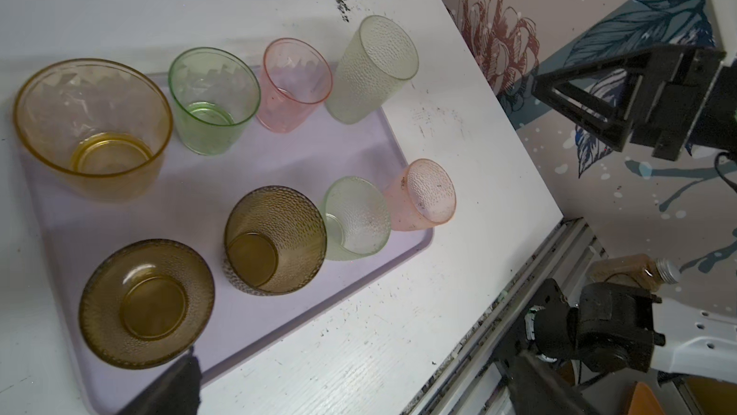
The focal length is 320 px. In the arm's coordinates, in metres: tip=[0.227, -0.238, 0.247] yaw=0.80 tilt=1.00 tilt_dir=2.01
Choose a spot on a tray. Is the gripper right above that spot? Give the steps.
Tray: at (193, 204)
Going straight down, the gripper lands at: (223, 357)
Offset right in the picture ~ -0.047 m
Offset up in the picture ~ 0.123 m
Picture right, in the arm's axes = (cos(yaw), sin(yaw)) = (cos(0.80), sin(0.80)) = (0.697, 0.717)
Picture up, in the arm's axes = (-sin(yaw), cos(yaw)) = (-0.717, 0.697)
Move = offset right * picture right + offset up * picture up = -0.047 * (0.697, 0.717) + 0.123 * (-0.717, 0.697) = (-0.121, 0.052) m
Goal = tip + move = (0.227, -0.238) + (-0.121, 0.052) = (0.106, -0.186) m
Distance to move = sqrt((-0.121)**2 + 0.052**2) = 0.132 m
Lined up (within 0.02 m)? 0.132 >= 0.02, so no
